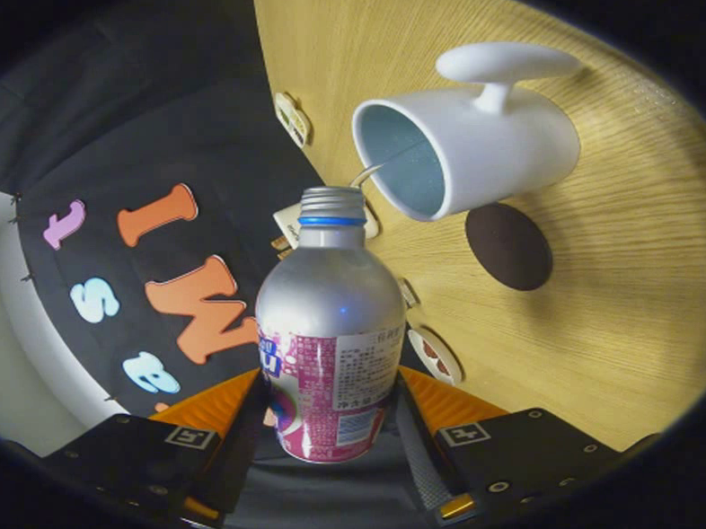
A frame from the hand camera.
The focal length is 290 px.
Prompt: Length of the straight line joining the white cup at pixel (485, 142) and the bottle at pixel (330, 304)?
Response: ~4.0 inches

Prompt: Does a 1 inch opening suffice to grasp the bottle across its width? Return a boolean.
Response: False

